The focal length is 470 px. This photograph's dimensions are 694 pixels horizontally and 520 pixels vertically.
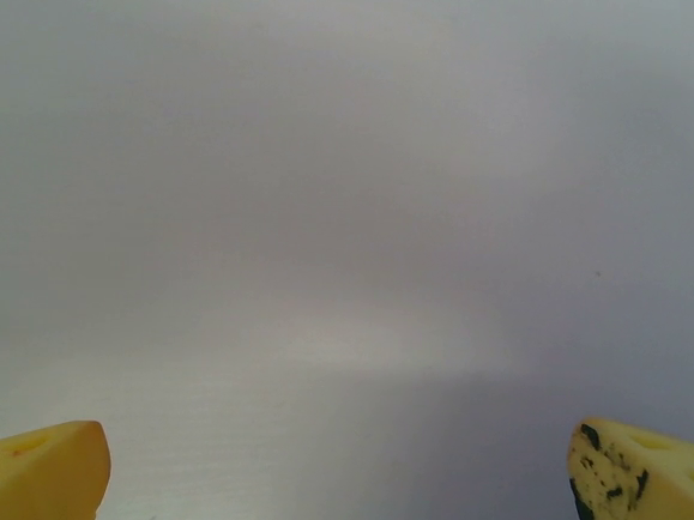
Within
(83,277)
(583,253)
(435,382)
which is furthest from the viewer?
(583,253)

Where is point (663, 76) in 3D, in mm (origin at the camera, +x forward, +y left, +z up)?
(260, -171, 99)

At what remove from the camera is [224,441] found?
0.138 m

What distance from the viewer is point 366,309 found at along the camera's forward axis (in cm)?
16.3

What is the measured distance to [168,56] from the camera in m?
0.138

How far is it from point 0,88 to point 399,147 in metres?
0.122

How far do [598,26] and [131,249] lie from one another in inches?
9.45

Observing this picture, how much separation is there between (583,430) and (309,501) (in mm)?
95

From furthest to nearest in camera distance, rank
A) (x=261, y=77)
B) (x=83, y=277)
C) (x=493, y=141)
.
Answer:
(x=493, y=141)
(x=261, y=77)
(x=83, y=277)

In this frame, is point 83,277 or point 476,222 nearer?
point 83,277

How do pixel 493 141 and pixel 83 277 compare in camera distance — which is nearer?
pixel 83 277

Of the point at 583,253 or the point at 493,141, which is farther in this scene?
the point at 583,253

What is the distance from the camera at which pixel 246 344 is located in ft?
0.469

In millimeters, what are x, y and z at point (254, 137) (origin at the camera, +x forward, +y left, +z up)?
(149, 29, 39)

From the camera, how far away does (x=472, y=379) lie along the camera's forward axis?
0.184 m

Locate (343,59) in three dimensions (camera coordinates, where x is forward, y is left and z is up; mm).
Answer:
(166, 1, 70)

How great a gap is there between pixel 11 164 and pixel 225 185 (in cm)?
5.6

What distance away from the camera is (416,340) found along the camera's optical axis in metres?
0.172

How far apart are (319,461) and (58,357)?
0.084 metres

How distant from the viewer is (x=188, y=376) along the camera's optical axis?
5.29 inches

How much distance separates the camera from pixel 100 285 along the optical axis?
0.125m

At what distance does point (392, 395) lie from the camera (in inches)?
6.54

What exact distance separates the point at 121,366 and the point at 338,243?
76 mm
